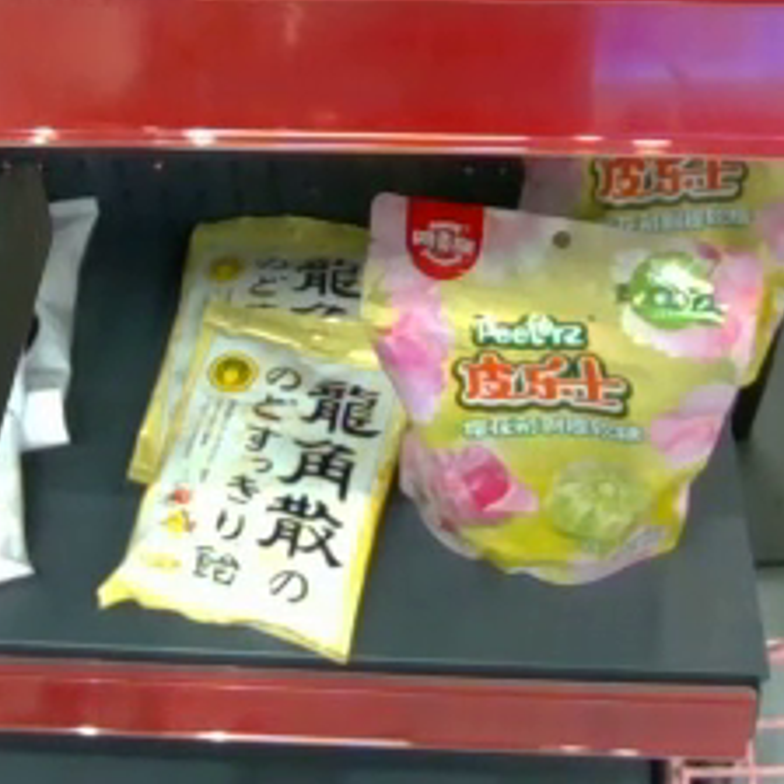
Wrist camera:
Q: The yellow packet at [264, 502] would end up on which side, right or left, if the picture were turned through 360°?
A: left
Q: If this photo were mirrored left to right, would the yellow packet at [264, 502] end up on the right half?
A: yes
